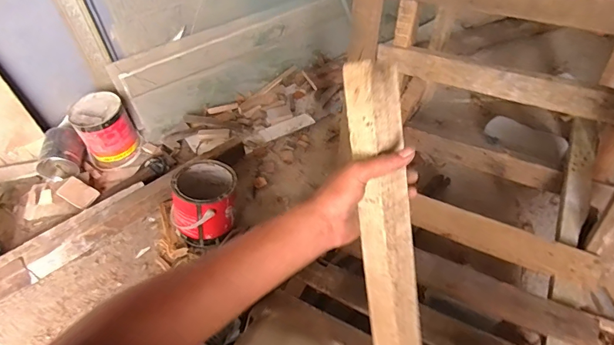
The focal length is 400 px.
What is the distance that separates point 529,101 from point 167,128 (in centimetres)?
101.9

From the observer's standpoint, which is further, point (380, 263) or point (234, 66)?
point (234, 66)

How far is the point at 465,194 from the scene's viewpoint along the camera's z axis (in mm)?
1107

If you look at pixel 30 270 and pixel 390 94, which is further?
pixel 30 270

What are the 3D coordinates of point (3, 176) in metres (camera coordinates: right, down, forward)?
(-0.909, 0.013, 1.205)

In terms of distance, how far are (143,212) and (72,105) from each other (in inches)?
16.73

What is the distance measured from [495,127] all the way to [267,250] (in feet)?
3.22

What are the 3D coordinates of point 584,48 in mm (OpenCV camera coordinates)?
(1042, -464, 1512)

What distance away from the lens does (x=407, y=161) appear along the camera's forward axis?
1.336 feet

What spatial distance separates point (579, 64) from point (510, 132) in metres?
0.67

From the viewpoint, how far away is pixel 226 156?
1172mm

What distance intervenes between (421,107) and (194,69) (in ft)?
2.47

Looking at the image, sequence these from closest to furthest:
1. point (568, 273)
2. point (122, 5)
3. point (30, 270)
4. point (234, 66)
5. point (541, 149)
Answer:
point (568, 273), point (30, 270), point (541, 149), point (122, 5), point (234, 66)

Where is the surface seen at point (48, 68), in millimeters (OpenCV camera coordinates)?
(-754, -302, 1174)

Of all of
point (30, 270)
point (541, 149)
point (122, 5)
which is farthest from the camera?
point (122, 5)

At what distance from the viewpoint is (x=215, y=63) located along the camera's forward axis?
1368 mm

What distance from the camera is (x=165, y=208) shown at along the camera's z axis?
1089mm

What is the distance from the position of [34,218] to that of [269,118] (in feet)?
2.40

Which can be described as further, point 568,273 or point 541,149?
point 541,149

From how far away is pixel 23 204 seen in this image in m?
1.14

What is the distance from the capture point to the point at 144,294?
34.2cm

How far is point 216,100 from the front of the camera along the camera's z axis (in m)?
1.35

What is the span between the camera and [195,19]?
1.33 meters
